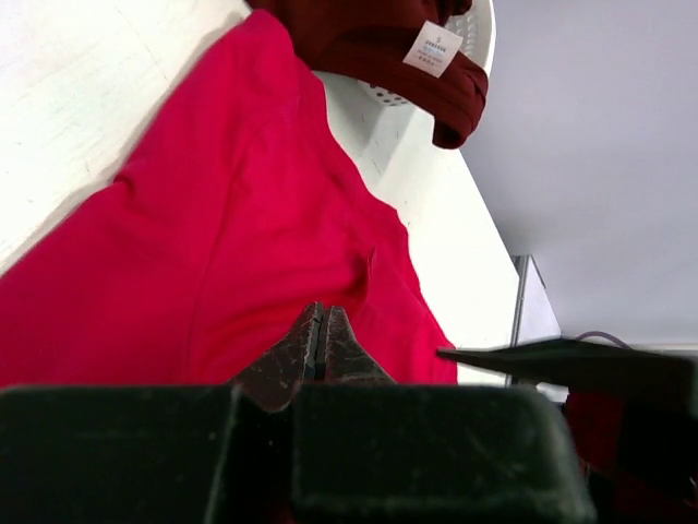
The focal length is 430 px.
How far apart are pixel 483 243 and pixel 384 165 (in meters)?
0.250

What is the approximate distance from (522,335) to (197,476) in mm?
709

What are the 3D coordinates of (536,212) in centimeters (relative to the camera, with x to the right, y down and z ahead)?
(30.9, -8.5, 67.5)

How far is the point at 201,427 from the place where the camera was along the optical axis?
1.36 inches

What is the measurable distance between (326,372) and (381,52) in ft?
0.955

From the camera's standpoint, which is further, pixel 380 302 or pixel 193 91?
pixel 380 302

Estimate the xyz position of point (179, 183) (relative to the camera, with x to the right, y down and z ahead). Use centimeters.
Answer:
(-8.3, -4.3, 22.1)

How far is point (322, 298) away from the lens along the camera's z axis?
296mm

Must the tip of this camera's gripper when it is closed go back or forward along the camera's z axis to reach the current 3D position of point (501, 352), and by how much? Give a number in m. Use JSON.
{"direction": "forward", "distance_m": 0.063}

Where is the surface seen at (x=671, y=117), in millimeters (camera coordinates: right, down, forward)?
(400, -180, 512)

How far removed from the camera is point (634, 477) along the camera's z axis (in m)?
0.178

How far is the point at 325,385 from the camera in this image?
3.5 cm

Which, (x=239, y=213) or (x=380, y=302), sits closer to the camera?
(x=239, y=213)

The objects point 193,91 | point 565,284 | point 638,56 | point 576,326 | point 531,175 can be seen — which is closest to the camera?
point 193,91

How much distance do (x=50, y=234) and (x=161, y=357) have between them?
7.2 centimetres

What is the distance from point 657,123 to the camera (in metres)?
0.523

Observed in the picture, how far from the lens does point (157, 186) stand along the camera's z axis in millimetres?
210

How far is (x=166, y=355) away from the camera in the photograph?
0.206 m

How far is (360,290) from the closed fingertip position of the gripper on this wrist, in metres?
0.174

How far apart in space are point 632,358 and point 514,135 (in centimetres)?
49.0

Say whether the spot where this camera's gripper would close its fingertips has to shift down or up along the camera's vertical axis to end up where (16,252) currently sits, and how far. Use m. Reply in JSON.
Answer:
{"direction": "up", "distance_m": 0.022}

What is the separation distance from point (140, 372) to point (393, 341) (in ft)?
0.697

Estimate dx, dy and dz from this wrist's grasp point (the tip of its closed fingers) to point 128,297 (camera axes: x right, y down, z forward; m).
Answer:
(-0.092, -0.002, 0.046)

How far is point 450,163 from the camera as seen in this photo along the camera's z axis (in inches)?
21.20

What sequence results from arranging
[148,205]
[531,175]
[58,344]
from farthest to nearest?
1. [531,175]
2. [148,205]
3. [58,344]

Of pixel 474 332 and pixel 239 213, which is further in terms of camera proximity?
pixel 474 332

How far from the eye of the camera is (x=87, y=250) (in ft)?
0.603
